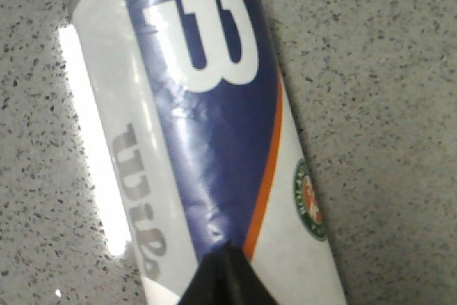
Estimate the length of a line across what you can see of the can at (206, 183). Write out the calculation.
True size ~ 5.9 cm
Opposite edges: (125, 207), (302, 156)
Size in the image = sqrt((302 - 125)**2 + (207 - 156)**2) = 184 px
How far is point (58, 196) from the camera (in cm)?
18.9
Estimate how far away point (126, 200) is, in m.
0.132
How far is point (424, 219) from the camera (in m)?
0.195
